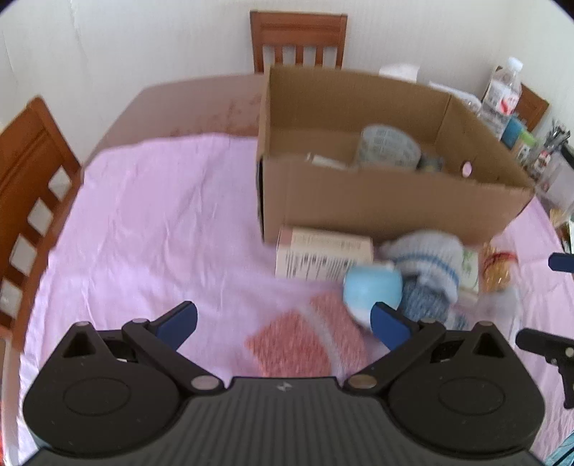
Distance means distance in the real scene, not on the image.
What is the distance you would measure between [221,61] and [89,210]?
976 mm

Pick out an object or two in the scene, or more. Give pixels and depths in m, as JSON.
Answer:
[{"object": "pink cloth", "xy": [150, 221], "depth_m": 0.267}, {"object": "red patterned cloth", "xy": [305, 341], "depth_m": 0.174}, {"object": "pink-white carton", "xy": [323, 256], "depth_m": 0.213}, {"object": "open cardboard box", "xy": [376, 201], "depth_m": 0.201}, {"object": "tape roll", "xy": [389, 144], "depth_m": 0.340}]

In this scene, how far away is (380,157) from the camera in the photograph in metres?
0.29

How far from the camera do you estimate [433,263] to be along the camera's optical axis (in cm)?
18.8

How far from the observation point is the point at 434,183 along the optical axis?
0.596 feet

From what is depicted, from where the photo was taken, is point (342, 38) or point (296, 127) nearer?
point (296, 127)

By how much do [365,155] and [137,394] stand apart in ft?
1.05

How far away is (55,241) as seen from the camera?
0.811ft

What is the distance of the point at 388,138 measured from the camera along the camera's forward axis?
0.33 metres

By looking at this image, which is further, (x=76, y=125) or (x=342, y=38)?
(x=76, y=125)

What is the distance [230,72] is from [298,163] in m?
1.08

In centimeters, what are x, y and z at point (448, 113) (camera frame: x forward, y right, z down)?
(32.9, 25.9, -20.2)

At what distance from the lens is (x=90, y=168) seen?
325 millimetres

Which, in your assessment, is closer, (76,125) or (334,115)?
(334,115)

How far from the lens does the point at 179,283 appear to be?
22.7cm

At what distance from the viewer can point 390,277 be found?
17.8 centimetres

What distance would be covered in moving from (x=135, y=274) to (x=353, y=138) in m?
0.34

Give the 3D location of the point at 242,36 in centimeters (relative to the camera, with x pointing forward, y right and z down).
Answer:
(84.6, -17.3, -83.5)
